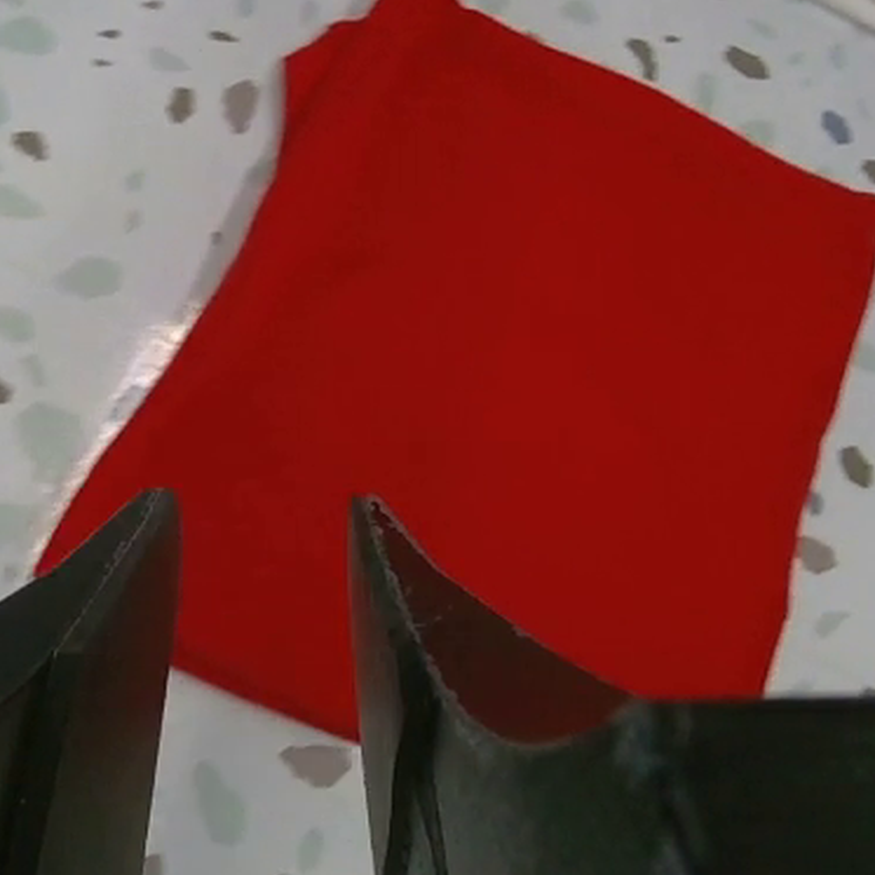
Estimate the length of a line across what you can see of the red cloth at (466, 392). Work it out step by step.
True size ≈ 21.7 cm
Edges: (229, 275), (790, 552)
Size in pixels = √((790 - 229)² + (552 - 275)²) = 626 px
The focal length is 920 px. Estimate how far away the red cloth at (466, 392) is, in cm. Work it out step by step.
Distance = focal length × true size / size in pixels = 920 × 21.7 / 626 = 31.9 cm
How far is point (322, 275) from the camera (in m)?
0.30
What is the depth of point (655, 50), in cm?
36.3
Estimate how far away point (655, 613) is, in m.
0.30
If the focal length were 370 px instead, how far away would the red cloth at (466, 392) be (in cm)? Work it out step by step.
Distance = focal length × true size / size in pixels = 370 × 21.7 / 626 = 12.8 cm
